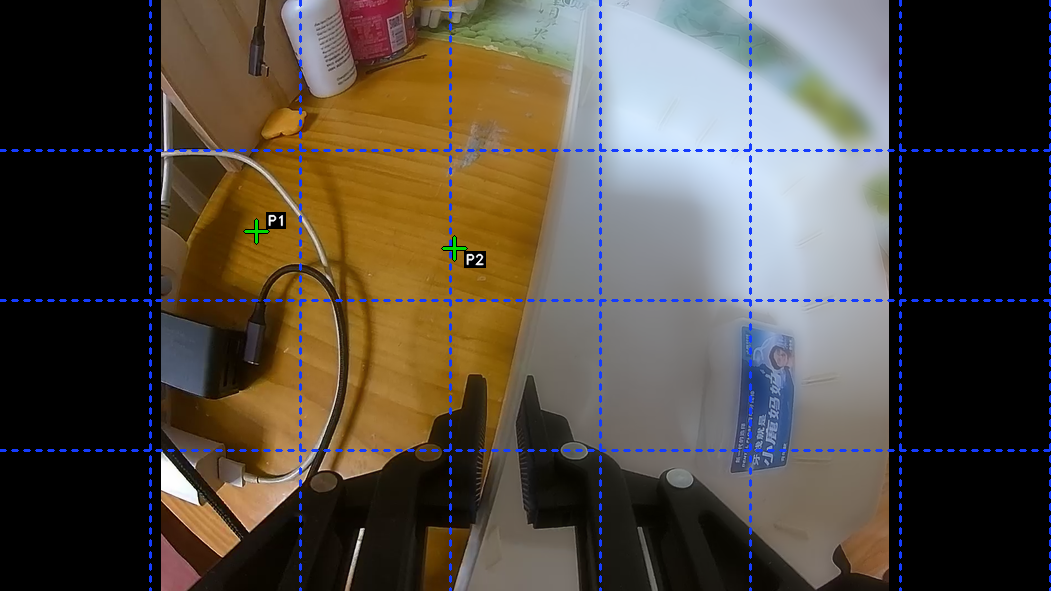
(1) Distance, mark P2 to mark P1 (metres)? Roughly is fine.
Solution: 0.14 m
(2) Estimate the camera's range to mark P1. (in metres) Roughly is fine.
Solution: 0.17 m
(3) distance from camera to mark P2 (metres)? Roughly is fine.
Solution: 0.19 m
